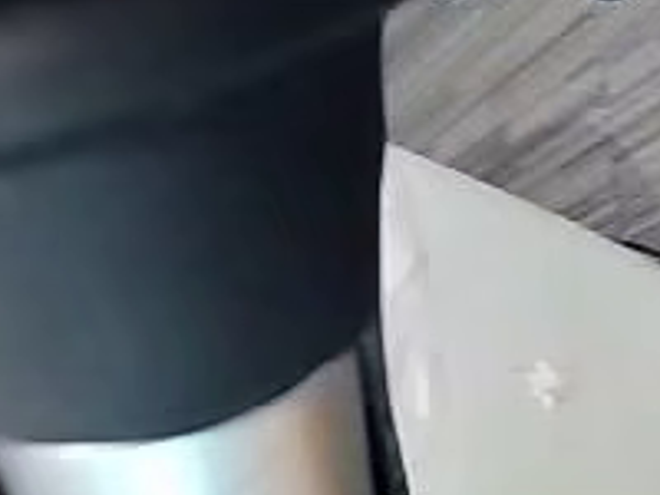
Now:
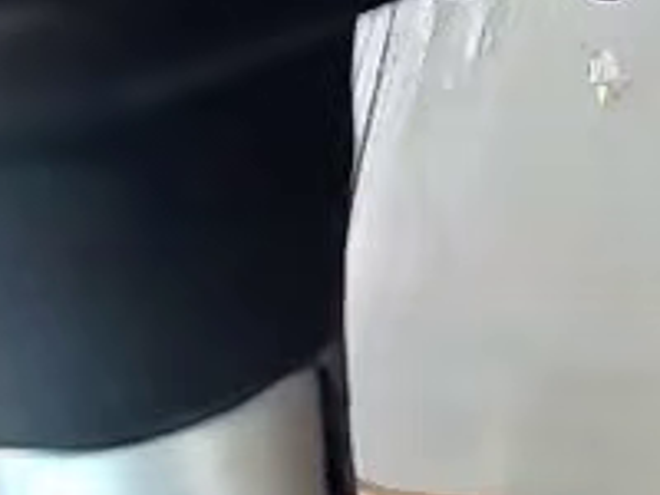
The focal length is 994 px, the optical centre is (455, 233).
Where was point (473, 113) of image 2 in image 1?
[447, 456]
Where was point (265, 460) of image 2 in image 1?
on the gripper
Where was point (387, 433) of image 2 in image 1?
out of view
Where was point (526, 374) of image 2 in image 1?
out of view
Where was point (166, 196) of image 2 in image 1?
on the gripper
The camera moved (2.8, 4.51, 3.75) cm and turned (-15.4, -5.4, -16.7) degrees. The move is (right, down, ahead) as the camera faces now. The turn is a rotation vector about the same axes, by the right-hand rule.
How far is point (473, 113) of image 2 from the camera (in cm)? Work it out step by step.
Match in image 1: (447, 456)
Lens distortion: small
With the camera's turn undone = (447, 456) rotated by (15.4, 5.4, 16.7) degrees = (515, 191)
Shift in y = 191 - 113 = 78 px
Pixels from centre = 191 - 233 = -42 px
Depth = (focal length * move down - pixels from centre * move ahead) / shift = (994 * 4.51 - (-42) * 3.75) / 78 = (4482.94 - (-157.5)) / 78 = 4640.44 / 78 = 59.5 cm
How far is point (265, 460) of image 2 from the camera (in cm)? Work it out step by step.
Match in image 1: it moves with the camera, so can't triangulate
Depth: about 5.2 cm
